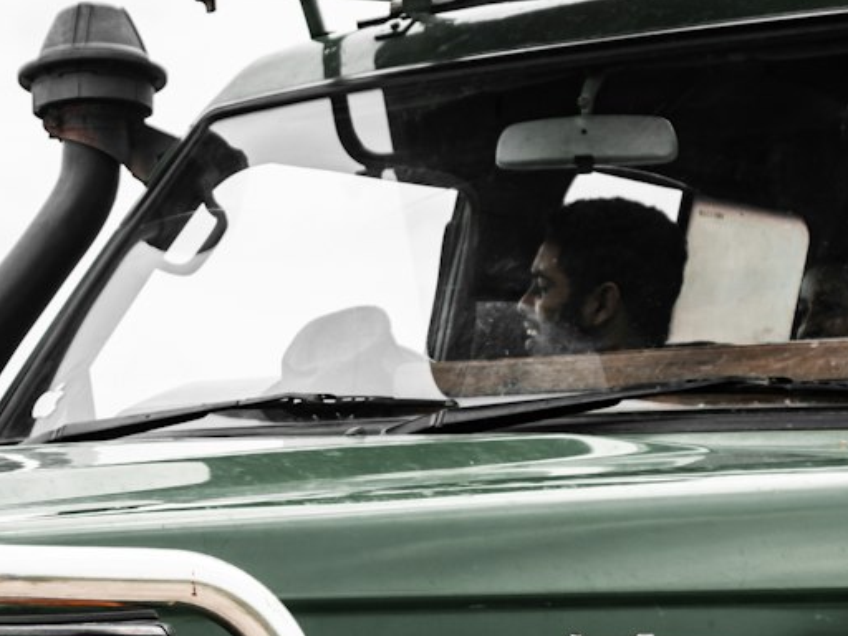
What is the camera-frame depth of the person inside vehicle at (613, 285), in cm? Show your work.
Edge pixels: (528, 276), (683, 275)
Actual span across the view ≈ 22.4 cm
Span in pixels = √((683 - 528)² + (276 - 275)²) = 155 px
Focal length ≈ 2450 px
Distance = focal length × actual span / span in pixels = 2450 × 22.4 / 155 = 354.1 cm
